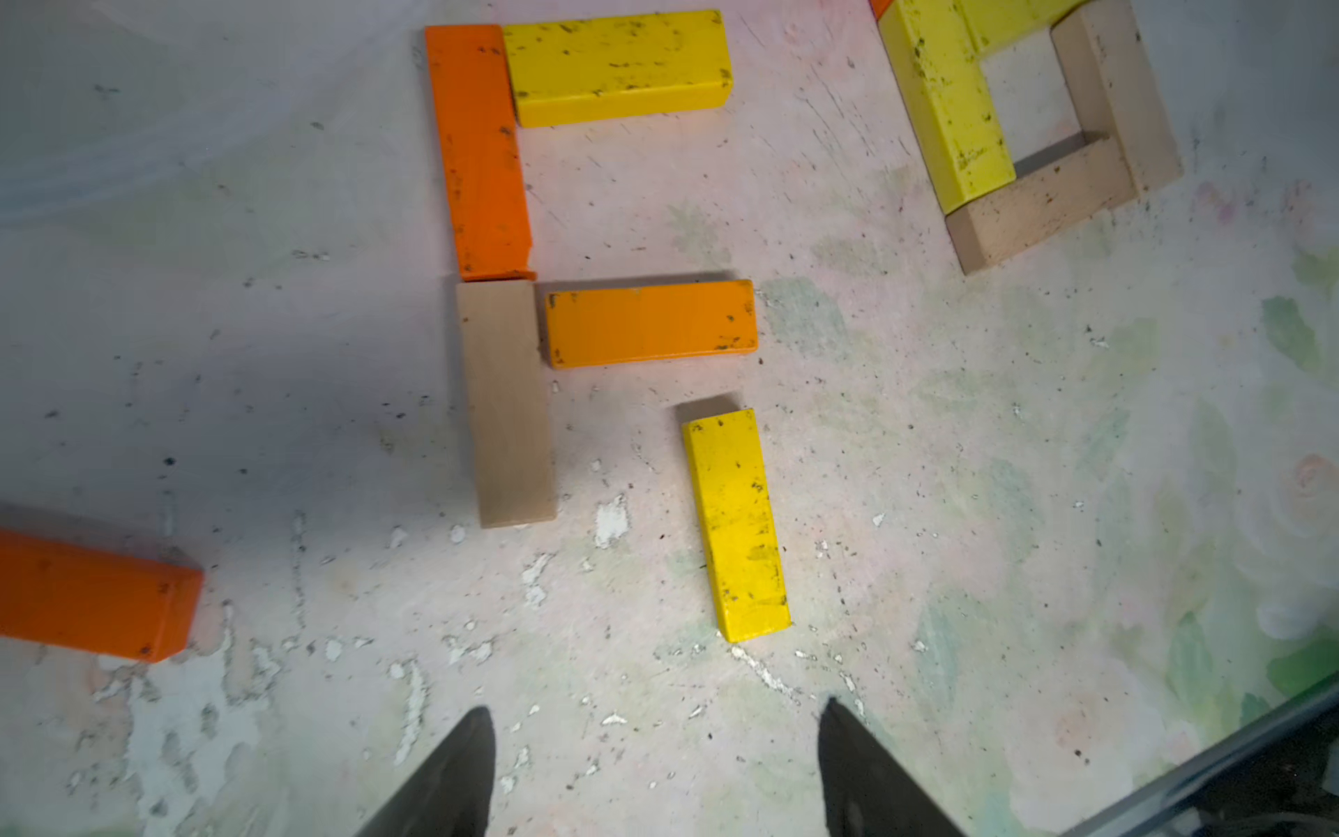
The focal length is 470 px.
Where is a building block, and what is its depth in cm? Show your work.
Location: (650, 324)
Opposite edges: (545, 331), (755, 315)
Size in the image = √((755 - 545)² + (331 - 315)²) = 211 px
Physical size ≈ 8.7 cm
Depth = focal length · physical size / size in the image = 470 · 8.7 / 211 = 19.4 cm
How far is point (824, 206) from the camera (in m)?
0.216
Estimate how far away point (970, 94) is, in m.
0.210
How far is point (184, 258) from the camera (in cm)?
17.3
